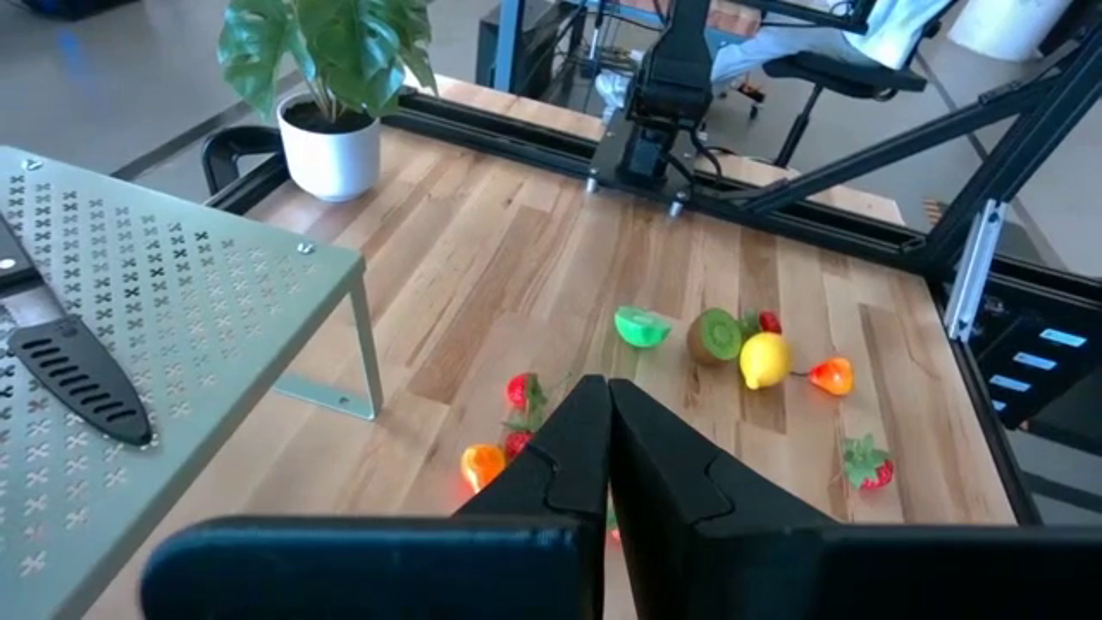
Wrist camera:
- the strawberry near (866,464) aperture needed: 0.032 meters.
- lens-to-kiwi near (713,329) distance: 0.484 meters.
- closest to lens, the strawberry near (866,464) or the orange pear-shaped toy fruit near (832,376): The strawberry.
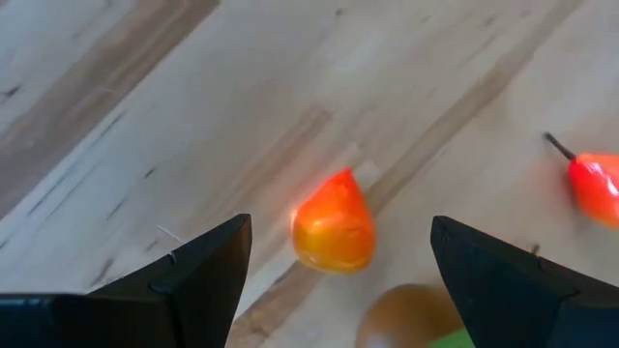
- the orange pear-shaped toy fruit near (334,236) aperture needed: 0.029 meters.
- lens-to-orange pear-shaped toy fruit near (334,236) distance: 0.101 meters.
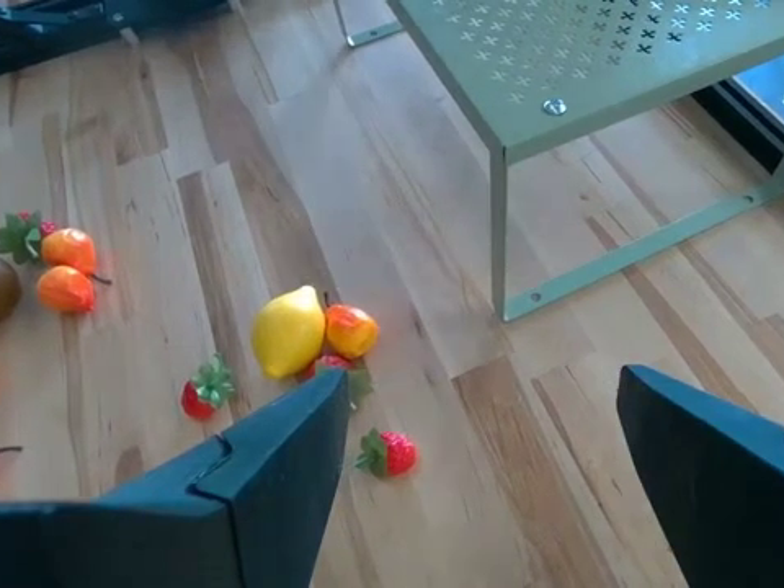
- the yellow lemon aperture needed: 0.044 meters.
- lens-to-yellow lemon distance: 0.314 meters.
